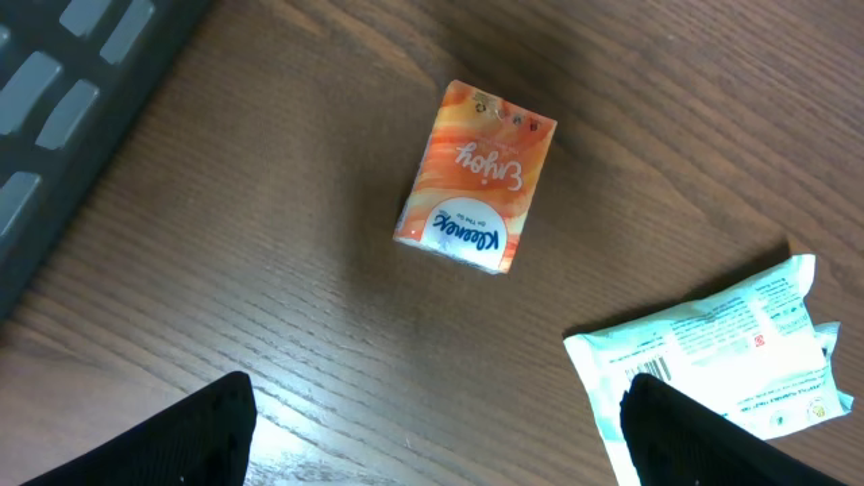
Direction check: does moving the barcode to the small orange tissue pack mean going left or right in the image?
left
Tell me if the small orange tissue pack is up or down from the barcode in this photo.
up
